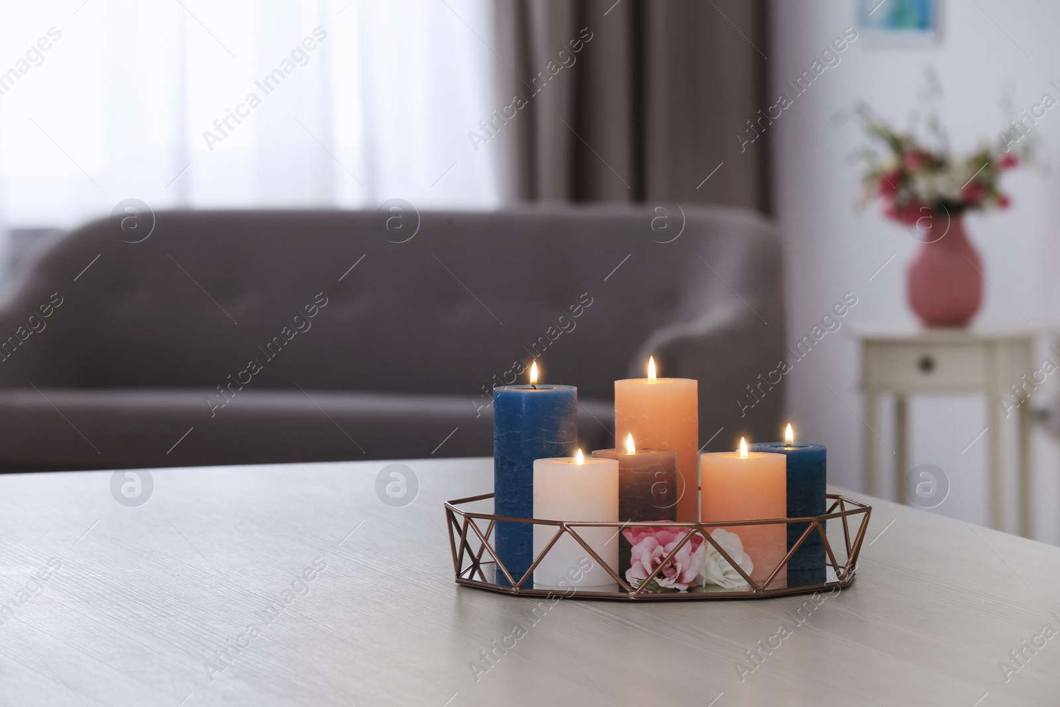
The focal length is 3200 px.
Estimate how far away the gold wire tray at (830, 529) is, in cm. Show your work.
Edge pixels: (450, 547), (861, 547)
Actual size ≈ 32.7 cm
Apparent size = 861 − 450 = 411 px
Distance = focal length × actual size ÷ apparent size = 3200 × 32.7 ÷ 411 = 254.6 cm
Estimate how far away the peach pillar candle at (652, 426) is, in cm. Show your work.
Edge pixels: (678, 378), (678, 521)
Actual size ≈ 11.6 cm
Apparent size = 521 − 378 = 143 px
Distance = focal length × actual size ÷ apparent size = 3200 × 11.6 ÷ 143 = 259.6 cm
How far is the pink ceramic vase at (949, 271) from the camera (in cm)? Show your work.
Edge pixels: (944, 216), (944, 327)
Actual size ≈ 20.1 cm
Apparent size = 327 − 216 = 111 px
Distance = focal length × actual size ÷ apparent size = 3200 × 20.1 ÷ 111 = 579.5 cm
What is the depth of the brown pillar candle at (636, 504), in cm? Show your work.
Edge pixels: (595, 450), (624, 577)
Actual size ≈ 10.4 cm
Apparent size = √((624 − 595)² + (577 − 450)²) = 130 px
Distance = focal length × actual size ÷ apparent size = 3200 × 10.4 ÷ 130 = 256.0 cm
